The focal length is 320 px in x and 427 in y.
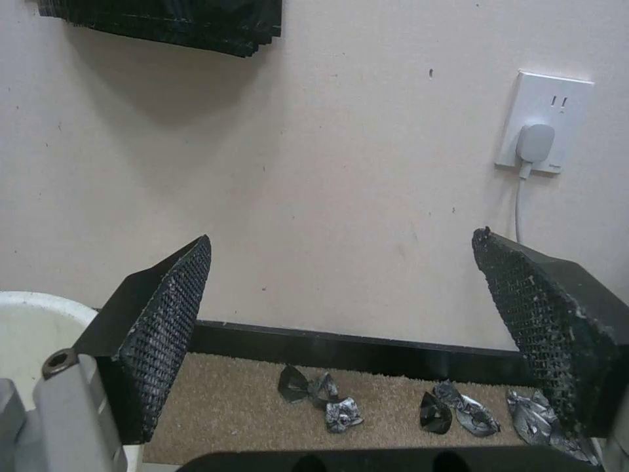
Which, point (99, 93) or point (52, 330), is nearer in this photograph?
point (52, 330)

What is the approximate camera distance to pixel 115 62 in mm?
398

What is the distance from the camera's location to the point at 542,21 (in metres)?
0.36

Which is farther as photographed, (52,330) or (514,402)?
(514,402)

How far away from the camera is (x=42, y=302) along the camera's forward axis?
0.26 meters

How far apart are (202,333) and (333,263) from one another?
23.8 centimetres

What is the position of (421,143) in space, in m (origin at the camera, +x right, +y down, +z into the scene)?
(0.139, -0.092, 0.419)

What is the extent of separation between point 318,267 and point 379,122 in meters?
0.18

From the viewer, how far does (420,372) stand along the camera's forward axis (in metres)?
0.54

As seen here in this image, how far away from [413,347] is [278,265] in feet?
0.81

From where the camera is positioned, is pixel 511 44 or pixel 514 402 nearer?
pixel 511 44

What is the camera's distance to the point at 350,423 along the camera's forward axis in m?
0.48

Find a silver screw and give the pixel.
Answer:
(59, 362)

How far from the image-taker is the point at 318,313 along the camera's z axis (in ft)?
1.71

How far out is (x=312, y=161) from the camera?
1.425 feet

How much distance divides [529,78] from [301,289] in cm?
36.9

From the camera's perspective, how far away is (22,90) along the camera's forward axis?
1.361 feet

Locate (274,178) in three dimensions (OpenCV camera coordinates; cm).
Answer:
(-5.7, -6.1, 44.5)
